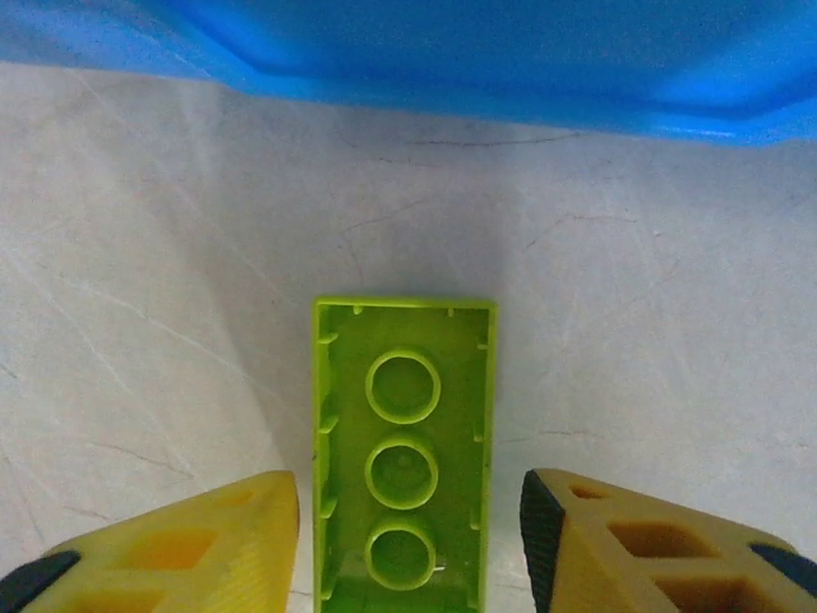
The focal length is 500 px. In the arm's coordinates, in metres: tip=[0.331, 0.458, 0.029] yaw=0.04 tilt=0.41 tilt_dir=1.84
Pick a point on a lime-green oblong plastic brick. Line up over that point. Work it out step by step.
Lime-green oblong plastic brick: at (404, 364)
Spot straight below the gripper: (410, 497)
Offset right in the picture ≈ -0.001 m
Offset up in the picture ≈ 0.025 m
Picture right, in the arm's axes = (cos(yaw), sin(yaw)) = (cos(0.04), sin(0.04)) = (0.999, 0.040)
Picture up, in the arm's axes = (-sin(yaw), cos(yaw)) = (-0.040, 0.999)
Move = offset right · picture right + offset up · picture up = -0.001 · (0.999, 0.040) + 0.025 · (-0.040, 0.999) = (-0.002, 0.025) m
Goal = tip + move = (0.331, 0.458) + (-0.002, 0.025) = (0.329, 0.483) m
Length of the move = √((-0.002)² + 0.025²) = 0.025 m
Lined up to begin with (within 0.02 m)? 0.025 ≥ 0.02, so no
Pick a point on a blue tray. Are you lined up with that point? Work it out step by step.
Blue tray: at (693, 69)
Spot straight below the gripper: (410, 497)
Offset right in the picture ≈ 0.034 m
Offset up in the picture ≈ 0.063 m
Picture right, in the arm's axes = (cos(yaw), sin(yaw)) = (cos(0.04), sin(0.04)) = (0.999, 0.040)
Picture up, in the arm's axes = (-sin(yaw), cos(yaw)) = (-0.040, 0.999)
Move = offset right · picture right + offset up · picture up = 0.034 · (0.999, 0.040) + 0.063 · (-0.040, 0.999) = (0.031, 0.064) m
Goal = tip + move = (0.331, 0.458) + (0.031, 0.064) = (0.362, 0.522) m
Length of the move = √(0.031² + 0.064²) = 0.071 m
Lined up (within 0.02 m)? 0.071 ≥ 0.02, so no
